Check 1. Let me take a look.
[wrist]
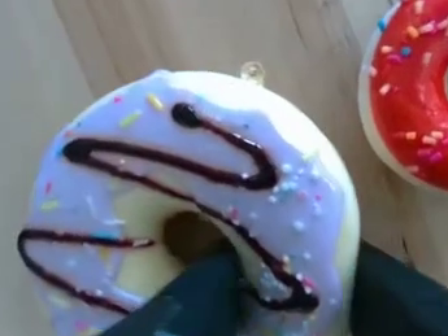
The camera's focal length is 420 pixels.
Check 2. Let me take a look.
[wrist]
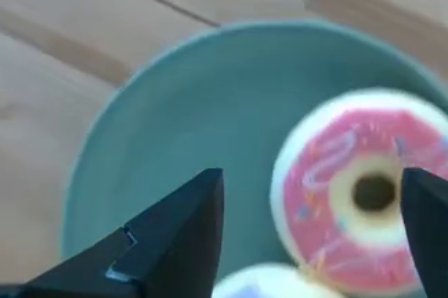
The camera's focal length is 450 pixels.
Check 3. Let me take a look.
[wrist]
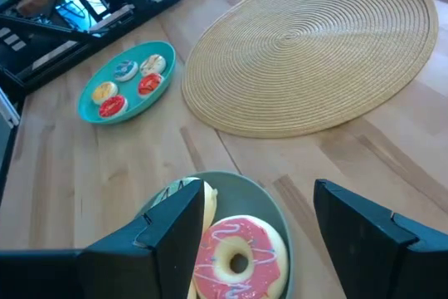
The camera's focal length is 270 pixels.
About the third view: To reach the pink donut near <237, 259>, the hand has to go left.
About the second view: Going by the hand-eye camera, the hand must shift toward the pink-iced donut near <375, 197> down.
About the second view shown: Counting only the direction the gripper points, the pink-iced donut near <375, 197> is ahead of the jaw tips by 6.8 cm.
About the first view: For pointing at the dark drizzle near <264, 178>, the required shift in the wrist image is up.
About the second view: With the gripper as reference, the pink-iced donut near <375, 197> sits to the right.
